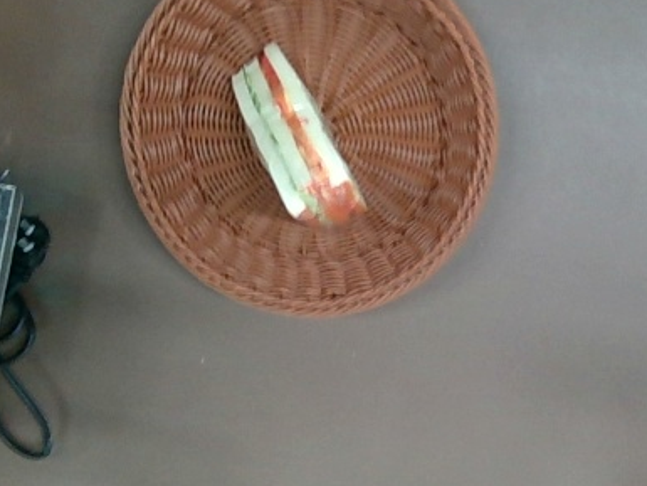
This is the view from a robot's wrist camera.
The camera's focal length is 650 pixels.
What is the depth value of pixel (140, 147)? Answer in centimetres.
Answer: approx. 52.6 centimetres
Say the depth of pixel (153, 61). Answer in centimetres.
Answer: approx. 51.6 centimetres
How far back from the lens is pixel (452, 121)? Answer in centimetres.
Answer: approx. 54.3 centimetres
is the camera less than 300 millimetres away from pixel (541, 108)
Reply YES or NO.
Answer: NO
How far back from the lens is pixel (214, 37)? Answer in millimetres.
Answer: approx. 543 millimetres
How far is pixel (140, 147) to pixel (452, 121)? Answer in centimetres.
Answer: approx. 25.1 centimetres
